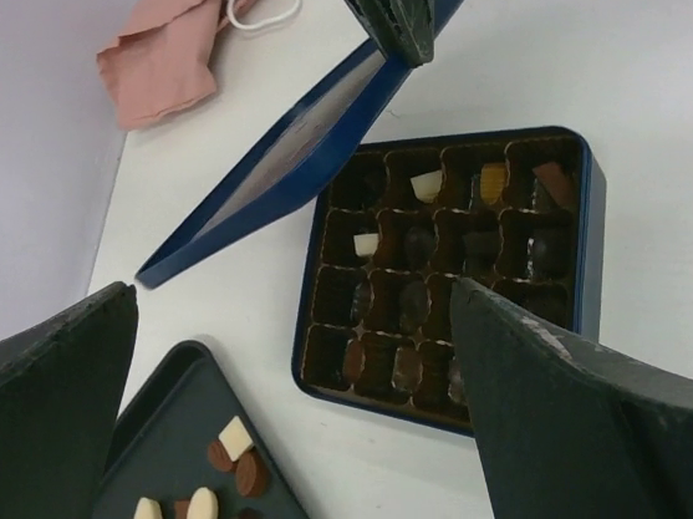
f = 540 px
Q1. Which sideways direction, as seen in the image, moves the gripper toward the black tray seen at (183, 407)?
A1. Left

Q2. Say the gripper slides left. Does it end up farther from the brown gridded liner? Yes or no?
A2. Yes

Q3. If the gripper moves 5 cm forward, will its fingertips overshoot the black tray seen at (183, 407)? Yes or no?
A3. No

